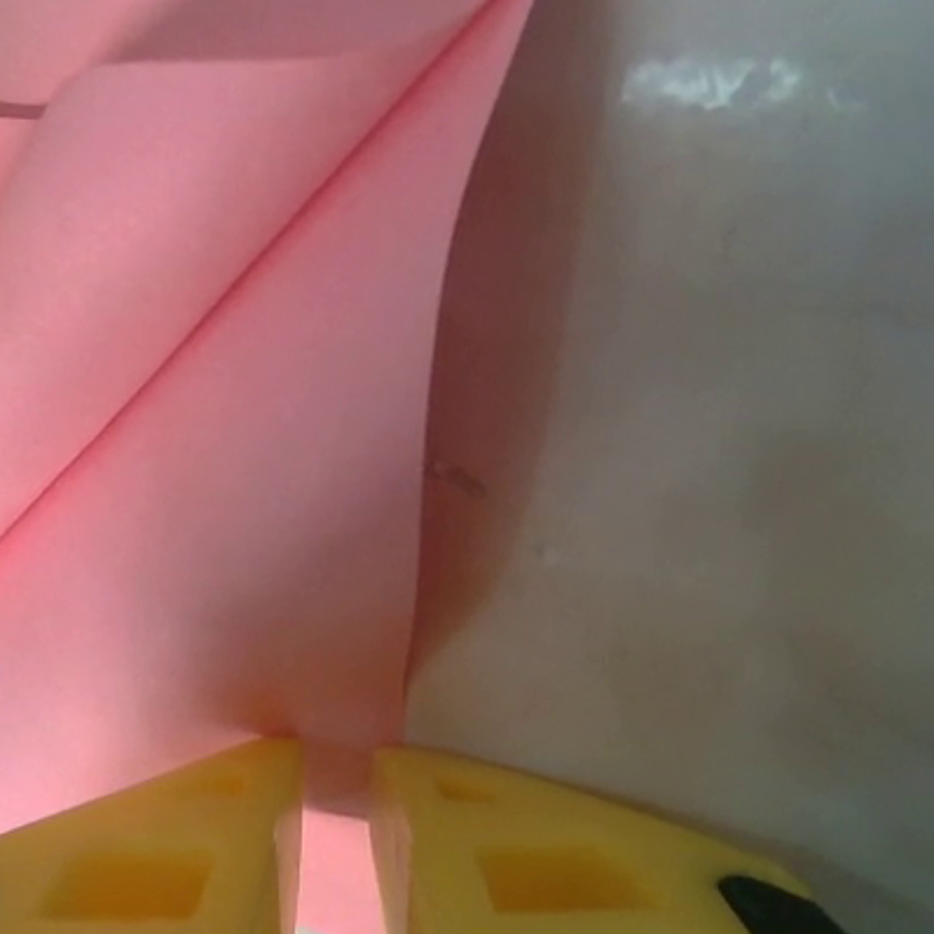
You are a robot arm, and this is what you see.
Give the distance from the end effector fingertips to the thin pink-red paper sheet seen at column 179, row 94.
[A] 10 in
[B] 5 in
[C] 18 in
[D] 3 in

D

